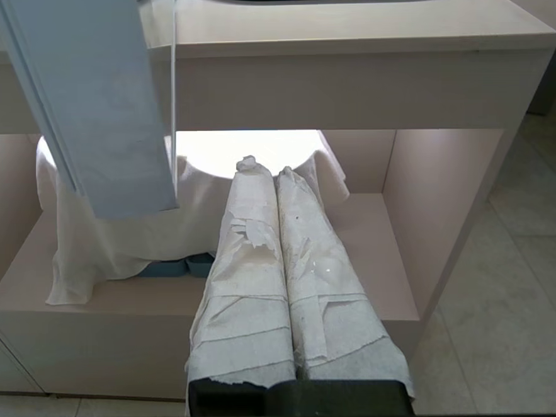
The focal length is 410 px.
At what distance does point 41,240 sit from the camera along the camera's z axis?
0.859m

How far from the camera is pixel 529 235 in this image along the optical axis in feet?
4.869

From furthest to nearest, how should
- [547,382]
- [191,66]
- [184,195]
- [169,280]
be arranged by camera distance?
1. [547,382]
2. [169,280]
3. [184,195]
4. [191,66]

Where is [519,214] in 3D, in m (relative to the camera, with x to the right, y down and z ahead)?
(0.863, 0.021, 1.546)

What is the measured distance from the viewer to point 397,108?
0.462 metres

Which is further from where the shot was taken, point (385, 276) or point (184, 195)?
point (385, 276)

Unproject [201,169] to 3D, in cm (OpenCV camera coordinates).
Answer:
(-12.5, -6.3, 65.1)

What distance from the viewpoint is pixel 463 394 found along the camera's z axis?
1098 mm

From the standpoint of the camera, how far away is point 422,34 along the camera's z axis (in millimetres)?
403

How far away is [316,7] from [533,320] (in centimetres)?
119.5

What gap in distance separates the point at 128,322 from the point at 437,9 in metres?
0.699

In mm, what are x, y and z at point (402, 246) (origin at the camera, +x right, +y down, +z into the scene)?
(248, 77, 851)

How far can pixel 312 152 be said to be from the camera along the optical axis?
0.687 metres

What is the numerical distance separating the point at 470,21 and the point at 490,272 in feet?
3.701

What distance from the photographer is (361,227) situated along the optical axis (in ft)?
3.006

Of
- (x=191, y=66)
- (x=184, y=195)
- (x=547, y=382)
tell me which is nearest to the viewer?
(x=191, y=66)

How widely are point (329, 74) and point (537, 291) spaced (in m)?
1.233

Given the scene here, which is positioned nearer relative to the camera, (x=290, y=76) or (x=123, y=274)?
(x=290, y=76)

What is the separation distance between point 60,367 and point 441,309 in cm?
104.8

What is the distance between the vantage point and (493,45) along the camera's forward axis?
0.408 m

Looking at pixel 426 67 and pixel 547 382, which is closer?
pixel 426 67

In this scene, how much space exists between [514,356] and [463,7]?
1.054 meters

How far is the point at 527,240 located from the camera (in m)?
1.465
